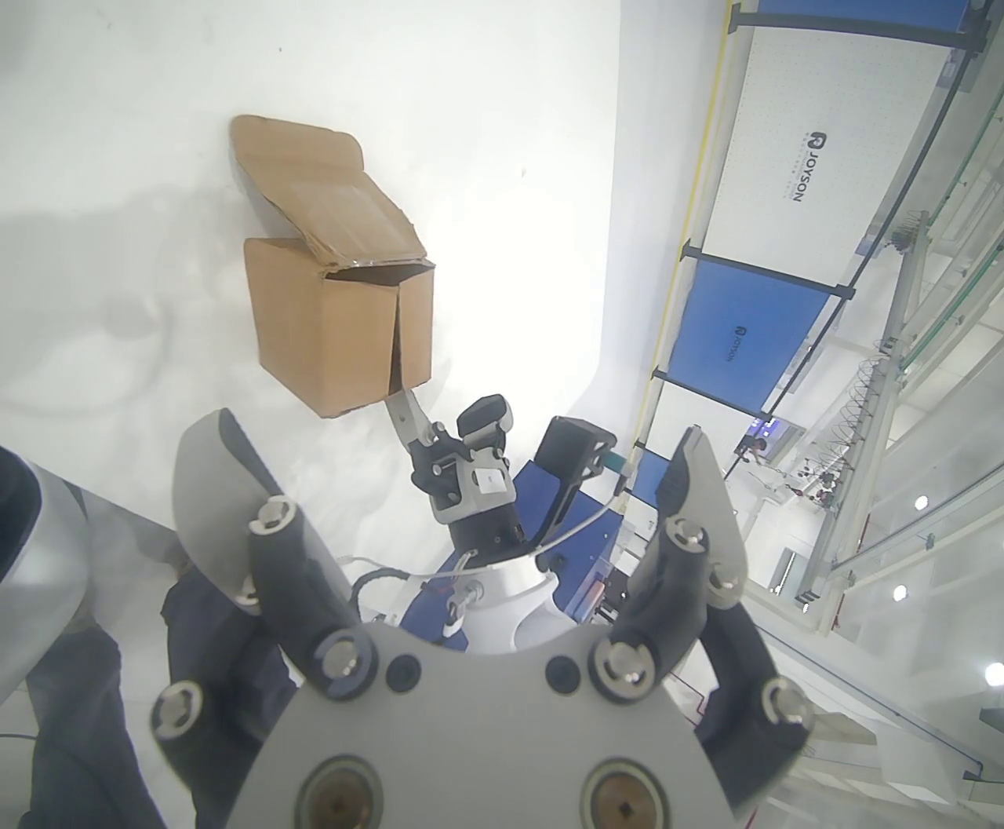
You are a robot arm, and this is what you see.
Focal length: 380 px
Input: How long is the brown carton, measured along its longest visible side?
[A] 0.160 m
[B] 0.280 m
[C] 0.490 m
[D] 0.857 m
Output: [A]
Input: How wide does the brown carton measure?
[A] 0.015 m
[B] 0.055 m
[C] 0.029 m
[D] 0.104 m
Output: [D]
Input: Report the depth value at the brown carton.
[A] 0.096 m
[B] 0.185 m
Output: [B]
Input: Can you tell how far the white label at (489, 482) is from the camera?
[A] 0.298 m
[B] 0.479 m
Output: [A]
